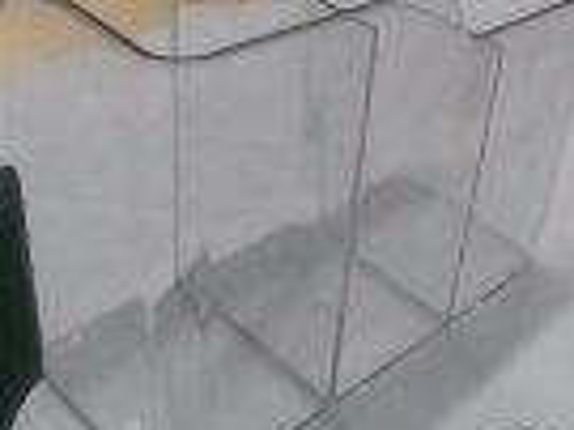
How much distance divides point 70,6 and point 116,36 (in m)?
0.012

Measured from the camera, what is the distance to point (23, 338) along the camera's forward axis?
89 mm

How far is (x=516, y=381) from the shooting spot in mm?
225

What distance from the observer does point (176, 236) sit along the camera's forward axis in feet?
0.501

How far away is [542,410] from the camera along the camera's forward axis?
21.8cm

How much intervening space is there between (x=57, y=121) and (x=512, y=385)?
126 millimetres

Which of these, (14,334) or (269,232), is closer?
(14,334)

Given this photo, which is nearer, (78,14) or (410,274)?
(78,14)

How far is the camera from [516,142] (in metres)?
0.214

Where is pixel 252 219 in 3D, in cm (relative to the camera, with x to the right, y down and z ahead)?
(-0.5, 0.1, 16.2)

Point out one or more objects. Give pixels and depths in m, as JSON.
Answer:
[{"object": "organizer", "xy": [304, 155], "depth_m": 0.161}]

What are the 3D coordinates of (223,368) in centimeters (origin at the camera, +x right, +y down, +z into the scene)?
(-1.1, 2.8, 17.9)

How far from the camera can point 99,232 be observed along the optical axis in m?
0.168

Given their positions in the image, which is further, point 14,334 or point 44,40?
point 44,40

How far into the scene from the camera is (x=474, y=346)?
0.234 metres

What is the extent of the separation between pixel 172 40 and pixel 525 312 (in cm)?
11.8

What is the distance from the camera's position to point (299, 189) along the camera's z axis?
16.6cm
